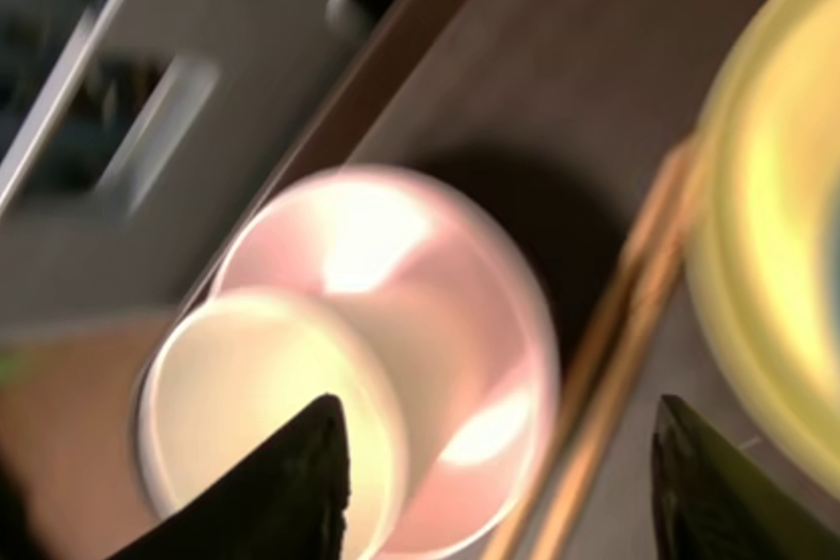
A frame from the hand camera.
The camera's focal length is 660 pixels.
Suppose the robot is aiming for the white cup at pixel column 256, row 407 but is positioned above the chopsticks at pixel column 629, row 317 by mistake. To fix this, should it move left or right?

left

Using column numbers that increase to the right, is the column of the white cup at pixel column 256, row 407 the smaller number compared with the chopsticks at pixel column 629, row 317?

yes

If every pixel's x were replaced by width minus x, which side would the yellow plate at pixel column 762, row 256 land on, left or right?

left

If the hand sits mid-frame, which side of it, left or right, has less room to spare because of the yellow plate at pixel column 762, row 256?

right

